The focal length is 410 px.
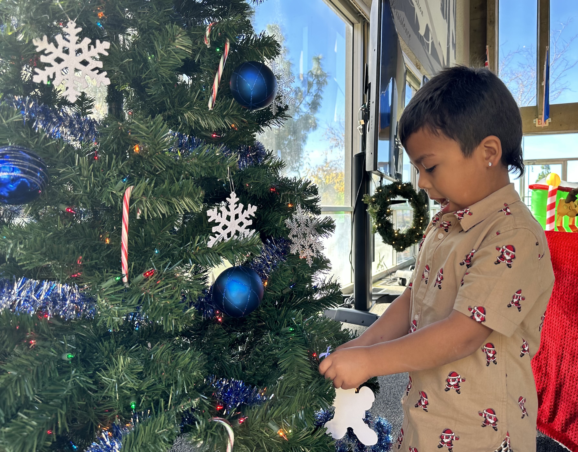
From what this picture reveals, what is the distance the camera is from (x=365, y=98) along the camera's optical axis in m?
3.19

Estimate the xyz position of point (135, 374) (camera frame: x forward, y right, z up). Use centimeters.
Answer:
(48, -18, -18)

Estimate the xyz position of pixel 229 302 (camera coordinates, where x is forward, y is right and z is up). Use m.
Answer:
(0.64, -0.09, -0.12)

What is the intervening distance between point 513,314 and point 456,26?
520 cm

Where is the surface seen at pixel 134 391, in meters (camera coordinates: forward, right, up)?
(0.49, -0.19, -0.20)

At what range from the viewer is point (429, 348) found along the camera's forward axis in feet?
2.10

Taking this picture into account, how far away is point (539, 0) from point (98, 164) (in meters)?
7.70

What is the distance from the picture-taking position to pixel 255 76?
2.27 ft

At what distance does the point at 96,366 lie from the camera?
51cm

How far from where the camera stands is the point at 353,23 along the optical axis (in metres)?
3.70

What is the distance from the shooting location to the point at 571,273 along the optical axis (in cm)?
130

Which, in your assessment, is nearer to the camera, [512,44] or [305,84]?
[305,84]

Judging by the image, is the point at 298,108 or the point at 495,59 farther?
the point at 495,59

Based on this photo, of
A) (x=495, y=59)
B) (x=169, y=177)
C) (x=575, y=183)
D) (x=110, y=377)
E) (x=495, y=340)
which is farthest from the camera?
(x=495, y=59)

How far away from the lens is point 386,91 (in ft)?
6.91

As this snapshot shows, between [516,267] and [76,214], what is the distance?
26.8 inches

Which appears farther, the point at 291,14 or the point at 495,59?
the point at 495,59

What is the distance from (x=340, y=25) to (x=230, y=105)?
3.29 m

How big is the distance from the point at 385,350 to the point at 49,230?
52 centimetres

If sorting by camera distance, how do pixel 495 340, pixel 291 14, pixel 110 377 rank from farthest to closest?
pixel 291 14, pixel 495 340, pixel 110 377

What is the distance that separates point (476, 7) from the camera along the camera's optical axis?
647 cm

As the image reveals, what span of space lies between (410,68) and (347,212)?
2650 mm

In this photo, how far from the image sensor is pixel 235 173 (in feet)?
2.61
